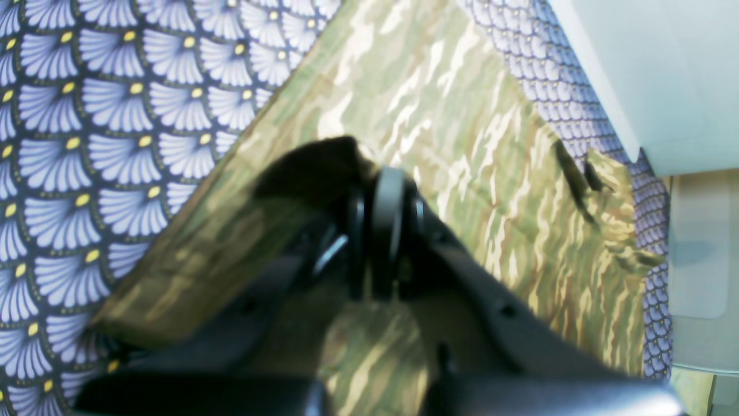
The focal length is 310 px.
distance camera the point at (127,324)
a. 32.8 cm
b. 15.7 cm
b
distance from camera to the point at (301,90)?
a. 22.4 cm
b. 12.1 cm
a
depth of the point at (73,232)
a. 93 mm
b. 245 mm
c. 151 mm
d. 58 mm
c
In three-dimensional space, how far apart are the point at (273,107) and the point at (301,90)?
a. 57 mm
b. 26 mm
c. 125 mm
b
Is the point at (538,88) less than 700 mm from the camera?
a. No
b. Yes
b
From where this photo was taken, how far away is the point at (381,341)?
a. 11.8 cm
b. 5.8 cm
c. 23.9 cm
c
